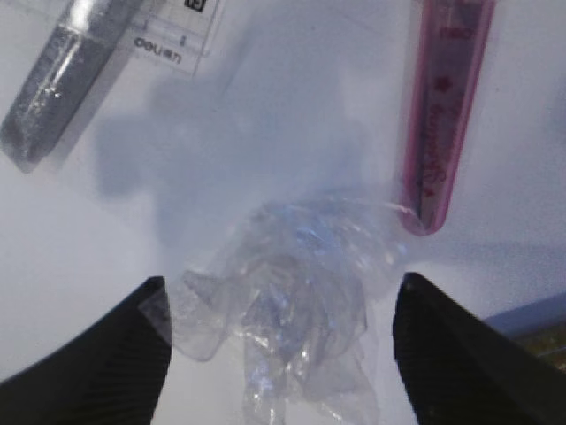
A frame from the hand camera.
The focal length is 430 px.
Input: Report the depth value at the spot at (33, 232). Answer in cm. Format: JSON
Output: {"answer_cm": 14.8}
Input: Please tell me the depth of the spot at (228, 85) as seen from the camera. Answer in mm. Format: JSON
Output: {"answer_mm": 130}
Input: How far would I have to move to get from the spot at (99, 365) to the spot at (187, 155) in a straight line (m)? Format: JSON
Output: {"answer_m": 0.074}
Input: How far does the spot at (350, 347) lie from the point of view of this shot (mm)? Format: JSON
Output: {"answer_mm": 153}
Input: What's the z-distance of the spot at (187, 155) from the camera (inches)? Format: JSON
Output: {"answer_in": 5.4}
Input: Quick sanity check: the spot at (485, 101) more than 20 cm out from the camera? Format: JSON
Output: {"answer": false}
